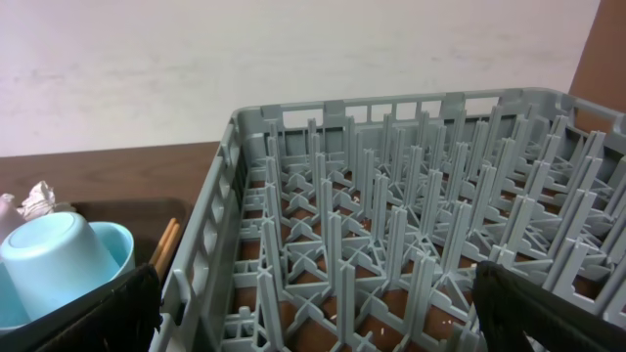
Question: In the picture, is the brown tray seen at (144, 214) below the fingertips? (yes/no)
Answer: No.

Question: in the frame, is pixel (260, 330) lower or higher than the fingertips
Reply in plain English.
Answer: Pixel (260, 330) is lower in the frame.

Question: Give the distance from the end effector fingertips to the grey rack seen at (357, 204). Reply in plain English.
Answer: The distance separating the grey rack seen at (357, 204) from the fingertips is 11.9 inches.

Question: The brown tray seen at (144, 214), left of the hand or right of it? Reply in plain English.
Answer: The side of the gripper that the brown tray seen at (144, 214) is on is the left.

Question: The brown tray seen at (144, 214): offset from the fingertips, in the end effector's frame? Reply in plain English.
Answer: In the tool frame, the offset from the fingertips to the brown tray seen at (144, 214) is 8.6 inches to the left, 5.9 inches down and 11.1 inches forward.

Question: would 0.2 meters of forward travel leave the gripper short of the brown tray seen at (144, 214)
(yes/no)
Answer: Yes

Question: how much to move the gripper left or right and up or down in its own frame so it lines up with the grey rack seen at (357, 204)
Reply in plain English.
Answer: The sideways and vertical offset from the gripper's axis to the grey rack seen at (357, 204) is 2.2 inches to the right and 4.9 inches down.

